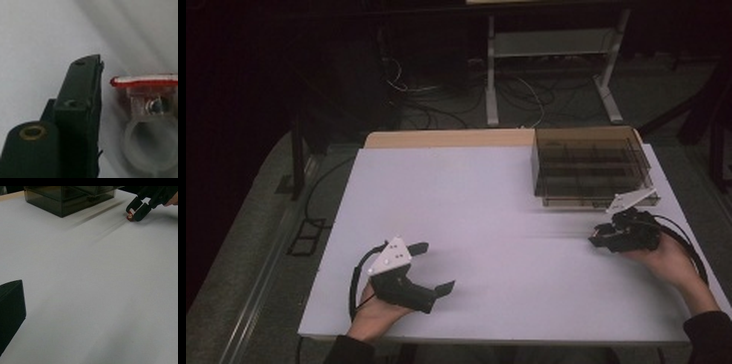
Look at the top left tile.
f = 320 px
Is pixel (x=145, y=89) further back in the scene than pixel (x=122, y=156)?
No
Judging from the image, how far is pixel (x=145, y=89) from pixel (x=87, y=136) in inches?
1.0 in
pixel (x=94, y=69) or pixel (x=30, y=72) nearer to camera
Pixel (x=94, y=69)
Pixel (x=39, y=37) is how far from the camera in inches?
4.8 in
What distance separates pixel (x=87, y=136) from the camera in inches?
2.8 in
In three-dimensional space, how far apart are pixel (x=122, y=156) and pixel (x=94, y=69) in inches?
1.5 in
Give the 3D distance separating pixel (x=39, y=37) and pixel (x=30, y=72). (in inches)
0.6 in
